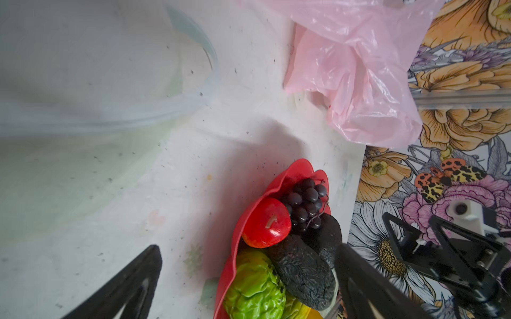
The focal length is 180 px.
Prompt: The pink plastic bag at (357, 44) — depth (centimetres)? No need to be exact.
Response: 20 cm.

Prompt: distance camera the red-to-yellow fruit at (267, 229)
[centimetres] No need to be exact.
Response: 18 cm.

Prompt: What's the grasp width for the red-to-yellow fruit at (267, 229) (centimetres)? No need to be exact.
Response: 4 cm.

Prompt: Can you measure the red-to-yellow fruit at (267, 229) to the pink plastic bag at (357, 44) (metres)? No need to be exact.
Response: 0.21 m.

